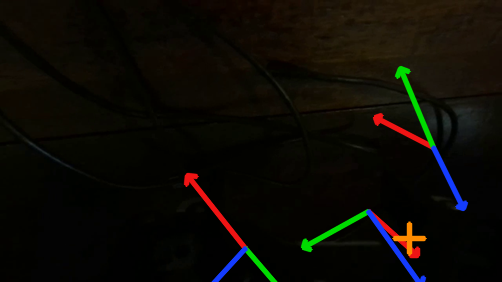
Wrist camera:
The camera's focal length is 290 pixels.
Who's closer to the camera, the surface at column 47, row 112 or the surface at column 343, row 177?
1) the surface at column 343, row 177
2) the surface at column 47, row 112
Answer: 2) the surface at column 47, row 112
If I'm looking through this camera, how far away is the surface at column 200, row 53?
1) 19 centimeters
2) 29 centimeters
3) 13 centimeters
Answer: 1) 19 centimeters
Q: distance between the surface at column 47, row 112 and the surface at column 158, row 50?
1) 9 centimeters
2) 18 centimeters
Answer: 1) 9 centimeters
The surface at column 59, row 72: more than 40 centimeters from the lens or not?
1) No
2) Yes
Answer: 1) No
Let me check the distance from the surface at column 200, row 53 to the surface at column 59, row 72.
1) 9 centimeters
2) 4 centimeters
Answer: 1) 9 centimeters
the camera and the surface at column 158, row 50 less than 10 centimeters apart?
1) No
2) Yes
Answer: 1) No
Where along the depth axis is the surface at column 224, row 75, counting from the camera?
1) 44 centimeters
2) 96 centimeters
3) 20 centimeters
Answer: 3) 20 centimeters
